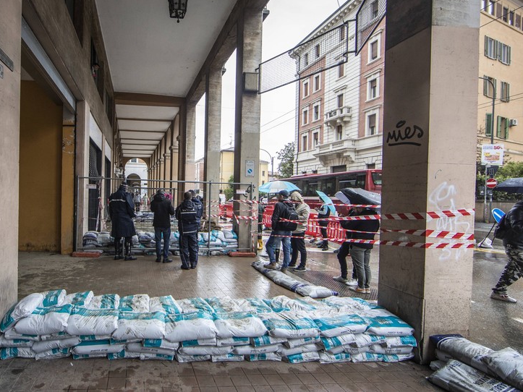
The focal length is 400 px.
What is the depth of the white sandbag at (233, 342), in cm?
387.9
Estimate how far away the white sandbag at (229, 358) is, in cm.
388.7
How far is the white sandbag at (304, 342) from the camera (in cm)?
401.6
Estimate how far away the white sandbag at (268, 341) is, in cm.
393.6
